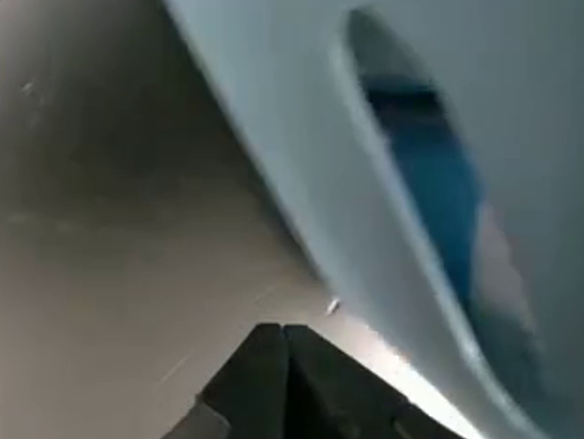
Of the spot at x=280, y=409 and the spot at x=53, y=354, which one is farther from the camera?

The spot at x=53, y=354.

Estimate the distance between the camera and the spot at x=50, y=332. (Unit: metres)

0.137 m.

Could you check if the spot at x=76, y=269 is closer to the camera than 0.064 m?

No.

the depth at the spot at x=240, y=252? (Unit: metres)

0.156 m.

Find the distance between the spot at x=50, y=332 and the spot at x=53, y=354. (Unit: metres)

0.006 m.

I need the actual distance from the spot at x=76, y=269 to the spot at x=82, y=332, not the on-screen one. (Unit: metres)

0.016 m.

